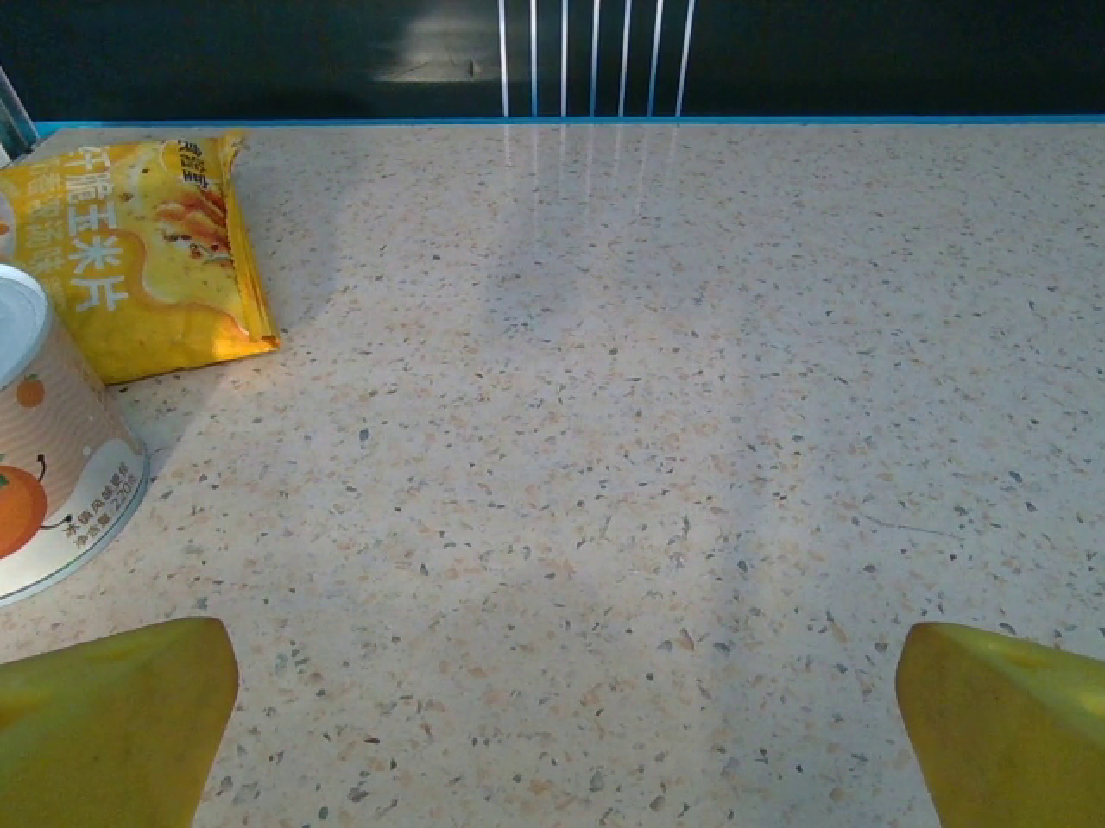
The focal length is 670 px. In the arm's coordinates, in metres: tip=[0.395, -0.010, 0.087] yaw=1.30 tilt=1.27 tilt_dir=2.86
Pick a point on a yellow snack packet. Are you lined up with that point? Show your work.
Yellow snack packet: pixel (128, 232)
Spot straight below the gripper: (553, 817)
Offset right in the image ≈ -0.159 m
Offset up in the image ≈ 0.177 m
Image right, in the arm's axes = (cos(yaw), sin(yaw)) = (cos(1.30), sin(1.30)) = (0.267, 0.964)
Image up, in the arm's axes = (-sin(yaw), cos(yaw)) = (-0.964, 0.267)
Move = offset right × image right + offset up × image up = -0.159 × (0.267, 0.964) + 0.177 × (-0.964, 0.267) = (-0.213, -0.106) m
Goal = tip + move = (0.395, -0.010) + (-0.213, -0.106) = (0.182, -0.116) m
Length of the move = √((-0.213)² + (-0.106)²) = 0.238 m
Lined up (within 0.02 m)? 0.238 ≥ 0.02, so no
